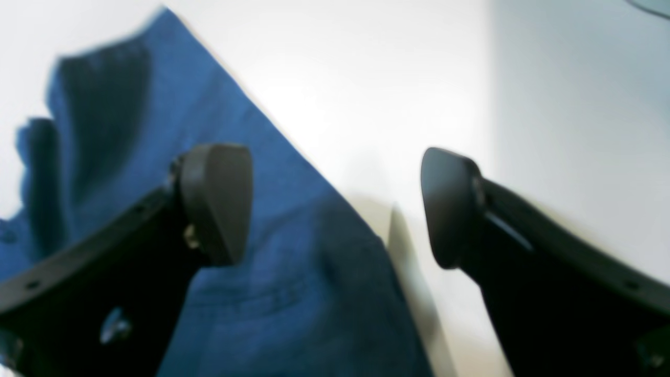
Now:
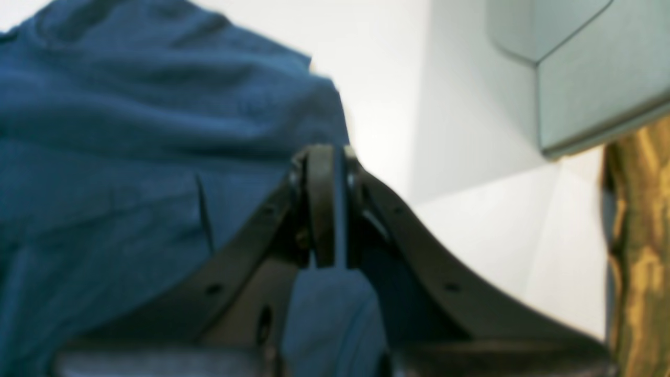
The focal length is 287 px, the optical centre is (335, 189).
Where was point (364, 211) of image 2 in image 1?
on the gripper
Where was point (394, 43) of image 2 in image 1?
[431, 83]
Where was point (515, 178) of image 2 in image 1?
out of view
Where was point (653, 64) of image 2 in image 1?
out of view
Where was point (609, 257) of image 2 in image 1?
out of view
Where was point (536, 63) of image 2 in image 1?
out of view
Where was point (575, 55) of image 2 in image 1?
out of view
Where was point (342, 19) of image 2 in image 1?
[338, 77]
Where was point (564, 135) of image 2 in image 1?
out of view
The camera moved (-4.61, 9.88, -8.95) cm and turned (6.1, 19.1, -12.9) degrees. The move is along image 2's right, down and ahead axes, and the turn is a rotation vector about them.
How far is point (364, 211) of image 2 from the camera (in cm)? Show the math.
Match in image 1: it moves with the camera, so can't triangulate
Depth ≈ 8.8 cm
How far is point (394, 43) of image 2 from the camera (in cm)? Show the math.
Match in image 1: (431, 83)
Lens distortion: small
Without the rotation = (431, 83) rotated by (-6.1, -19.1, 12.9) degrees = (347, 133)
Disparity in y = 133 - 43 = 90 px
Pixels from centre = 133 - 189 = -56 px
Depth = (focal length × move down - pixels from centre × move ahead) / disparity = (287 × 9.88 - (-56) × (-8.95)) / 90 = (2835.56 - 501.2) / 90 = 2334.36 / 90 = 25.9 cm
